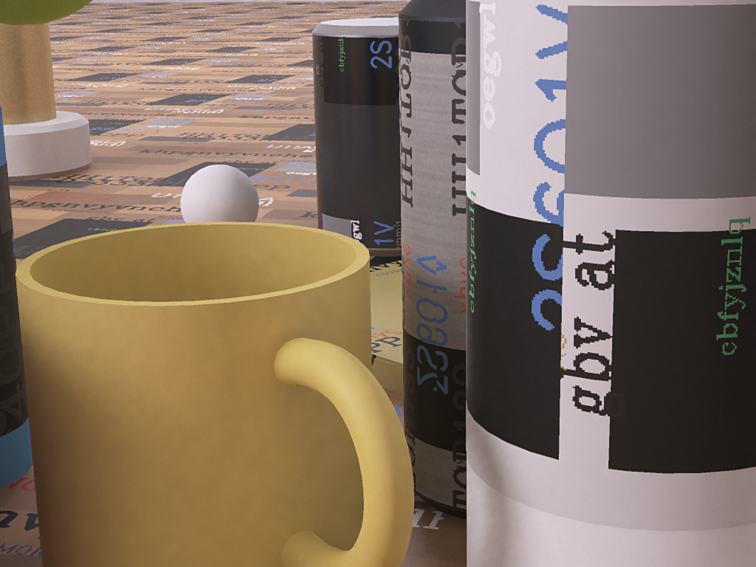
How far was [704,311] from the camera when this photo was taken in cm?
23.1

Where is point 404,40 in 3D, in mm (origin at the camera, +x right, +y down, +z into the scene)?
(7, -60, 321)

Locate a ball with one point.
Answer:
[219, 196]

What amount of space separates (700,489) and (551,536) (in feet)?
0.100

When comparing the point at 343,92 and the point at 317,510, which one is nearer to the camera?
the point at 317,510

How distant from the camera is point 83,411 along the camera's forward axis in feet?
0.888

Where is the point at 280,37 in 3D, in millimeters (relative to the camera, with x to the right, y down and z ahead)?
(-159, -402, 2111)

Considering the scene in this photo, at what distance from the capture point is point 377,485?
0.246m

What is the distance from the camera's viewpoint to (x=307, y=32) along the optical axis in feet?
7.290

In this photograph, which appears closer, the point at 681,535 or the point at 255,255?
the point at 681,535

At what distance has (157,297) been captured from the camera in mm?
335

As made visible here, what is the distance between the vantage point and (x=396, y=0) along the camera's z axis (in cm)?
332.0

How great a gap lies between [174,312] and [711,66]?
11.4 cm

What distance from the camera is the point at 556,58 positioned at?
0.228m

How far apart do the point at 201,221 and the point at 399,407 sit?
24.9 centimetres

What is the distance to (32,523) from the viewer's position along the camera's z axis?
34.3cm

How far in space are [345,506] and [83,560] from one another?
0.058m

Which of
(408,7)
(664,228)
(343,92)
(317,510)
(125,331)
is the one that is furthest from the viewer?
(343,92)
